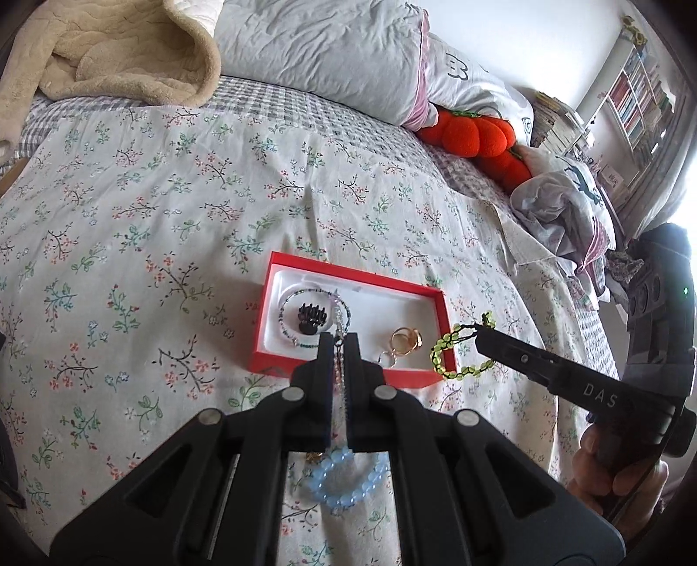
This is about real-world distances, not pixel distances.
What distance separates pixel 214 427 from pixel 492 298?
451mm

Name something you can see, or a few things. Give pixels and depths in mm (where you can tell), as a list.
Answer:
- red box [412,378]: 219 mm
- pale blue bead bracelet [343,481]
- orange plush pumpkin [475,135]: 655 mm
- dark bead bracelet [288,335]
- green bead bracelet [453,352]

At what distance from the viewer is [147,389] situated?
0.160 m

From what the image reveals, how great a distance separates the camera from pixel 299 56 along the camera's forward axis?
1.577ft

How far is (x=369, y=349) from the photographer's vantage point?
0.742 ft

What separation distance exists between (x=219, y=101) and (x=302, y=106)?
198 mm

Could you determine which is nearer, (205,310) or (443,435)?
(443,435)

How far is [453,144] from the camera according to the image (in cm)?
70.1

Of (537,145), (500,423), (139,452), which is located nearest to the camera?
(139,452)

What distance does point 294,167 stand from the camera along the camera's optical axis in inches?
15.27

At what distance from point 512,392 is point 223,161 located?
0.547 meters

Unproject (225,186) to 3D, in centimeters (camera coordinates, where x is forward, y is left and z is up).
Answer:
(34.1, 15.6, 12.3)

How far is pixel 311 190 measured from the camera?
38.9 cm

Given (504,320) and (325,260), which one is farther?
(504,320)

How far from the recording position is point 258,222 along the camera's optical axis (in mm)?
315

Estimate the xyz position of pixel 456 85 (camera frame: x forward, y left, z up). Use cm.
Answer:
(64.4, -38.5, 60.8)

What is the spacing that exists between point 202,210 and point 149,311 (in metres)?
0.148

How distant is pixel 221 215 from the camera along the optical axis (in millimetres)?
301
